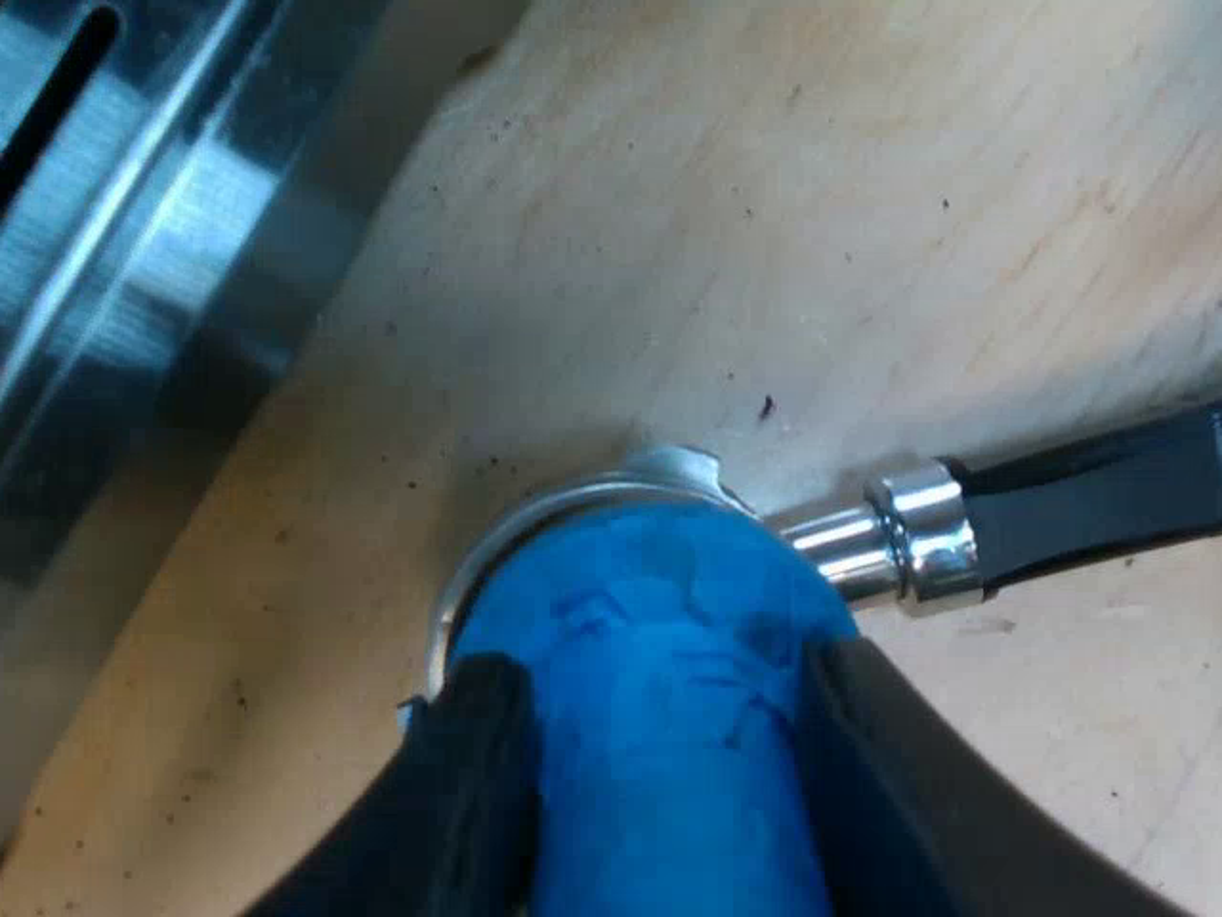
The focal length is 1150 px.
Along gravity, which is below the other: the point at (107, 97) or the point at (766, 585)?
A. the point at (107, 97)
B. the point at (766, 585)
A
